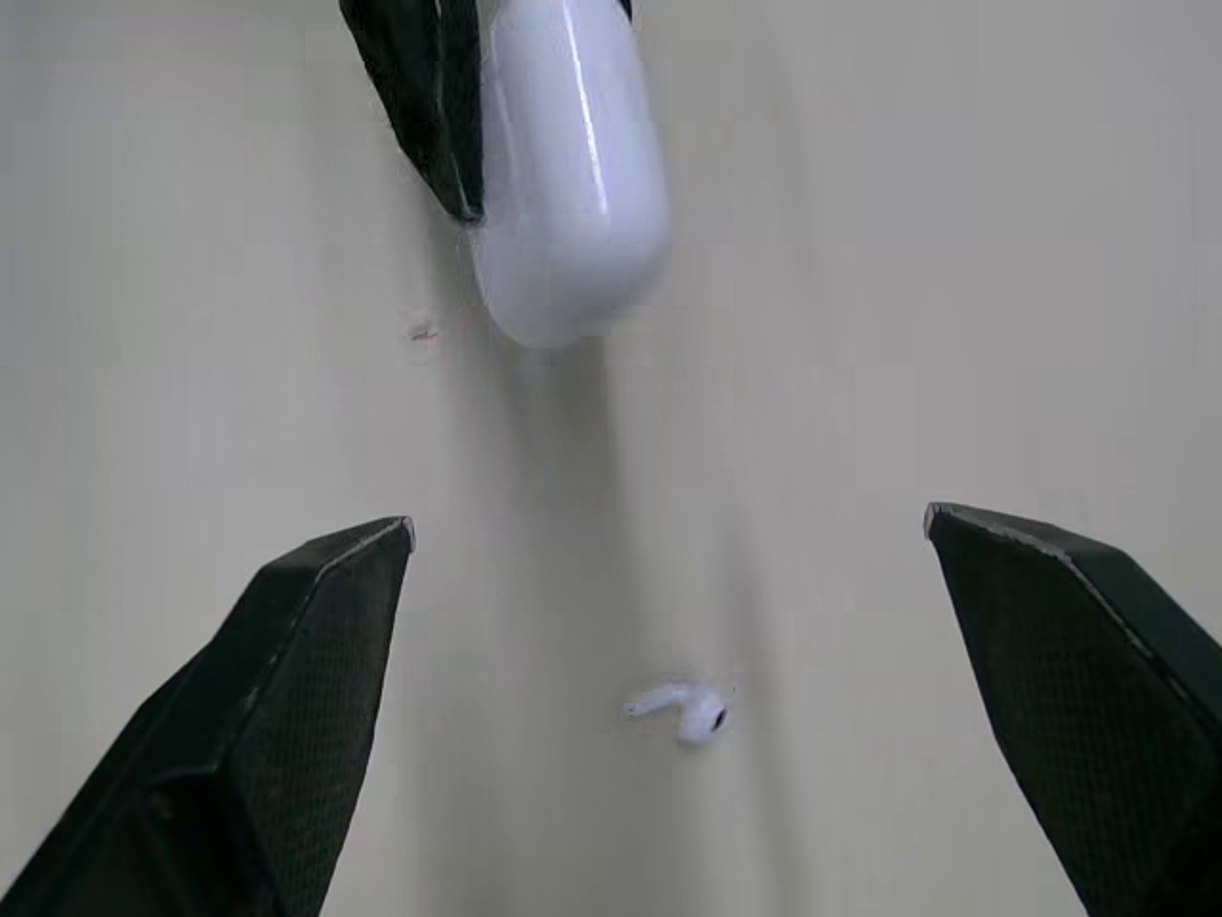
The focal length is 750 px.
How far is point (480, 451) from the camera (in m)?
0.22
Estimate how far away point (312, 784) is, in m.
0.07
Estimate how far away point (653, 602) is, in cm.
22.9
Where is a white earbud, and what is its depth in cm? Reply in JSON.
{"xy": [701, 707], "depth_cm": 22.8}
